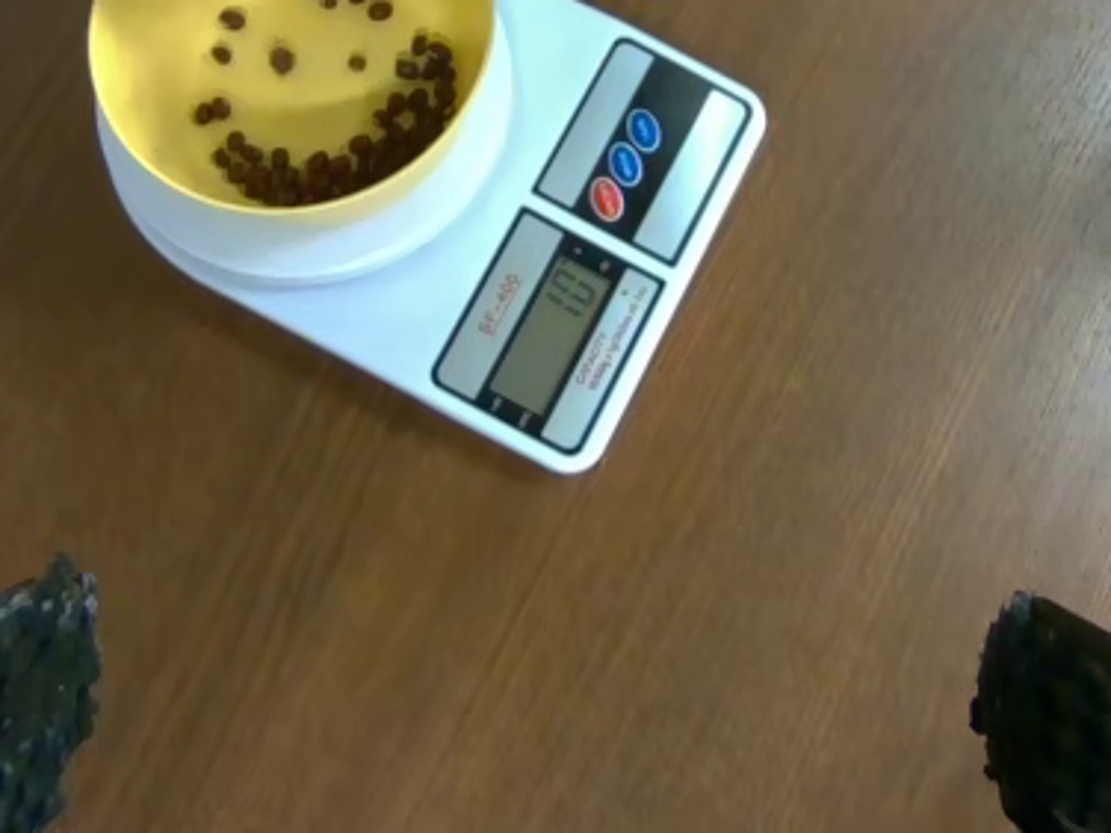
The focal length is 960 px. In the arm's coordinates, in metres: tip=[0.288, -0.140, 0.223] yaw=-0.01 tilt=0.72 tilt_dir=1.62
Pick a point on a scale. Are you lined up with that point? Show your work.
Scale: pixel (497, 290)
Where the gripper would land if lowered vertically: (587, 583)
Error right in the picture ≈ -0.029 m
Error up in the picture ≈ 0.095 m
Picture right, in the arm's axes = (cos(yaw), sin(yaw)) = (cos(-0.01), sin(-0.01)) = (1.000, -0.010)
Picture up, in the arm's axes = (-sin(yaw), cos(yaw)) = (0.010, 1.000)
Move = error right × picture right + error up × picture up = -0.029 × (1.000, -0.010) + 0.095 × (0.010, 1.000) = (-0.028, 0.095) m
Target = tip + move = (0.288, -0.140) + (-0.028, 0.095) = (0.260, -0.045) m
Length of the move = √((-0.028)² + 0.095²) = 0.099 m
Lined up (within 0.02 m)? 0.099 ≥ 0.02, so no
